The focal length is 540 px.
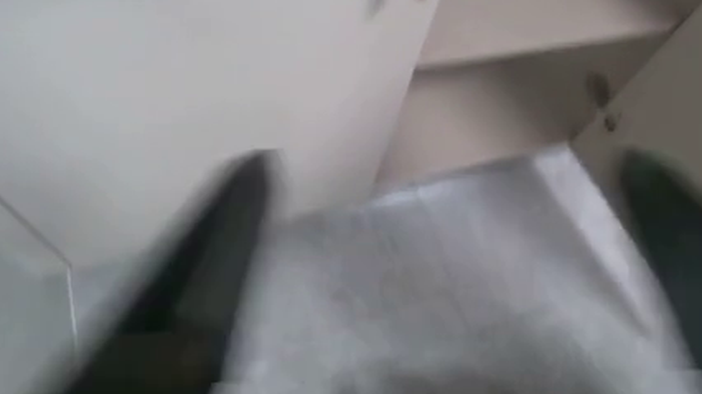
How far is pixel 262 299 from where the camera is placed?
81.0cm

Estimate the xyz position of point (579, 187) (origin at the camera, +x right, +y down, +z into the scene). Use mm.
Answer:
(429, -19, 961)

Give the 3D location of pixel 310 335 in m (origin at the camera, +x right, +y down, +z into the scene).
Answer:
(-0.057, 0.205, 0.806)

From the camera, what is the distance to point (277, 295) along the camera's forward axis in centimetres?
82.1

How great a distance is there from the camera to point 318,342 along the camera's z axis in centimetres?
80.4

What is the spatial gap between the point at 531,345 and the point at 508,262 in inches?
5.50

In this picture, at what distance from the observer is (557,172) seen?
3.161 feet

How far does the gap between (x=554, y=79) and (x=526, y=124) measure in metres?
0.097

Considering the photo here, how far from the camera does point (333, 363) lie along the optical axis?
794 mm

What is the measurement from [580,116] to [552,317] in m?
0.354

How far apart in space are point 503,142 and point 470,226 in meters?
0.155

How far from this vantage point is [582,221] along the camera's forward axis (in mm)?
940

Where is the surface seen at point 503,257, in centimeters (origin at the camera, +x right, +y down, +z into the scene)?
(26.2, 10.4, 89.2)

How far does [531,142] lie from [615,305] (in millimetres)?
316

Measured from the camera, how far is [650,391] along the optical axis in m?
0.825

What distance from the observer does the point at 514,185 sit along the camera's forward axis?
945mm

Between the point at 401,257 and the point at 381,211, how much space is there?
0.280ft

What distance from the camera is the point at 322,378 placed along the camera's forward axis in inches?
30.85
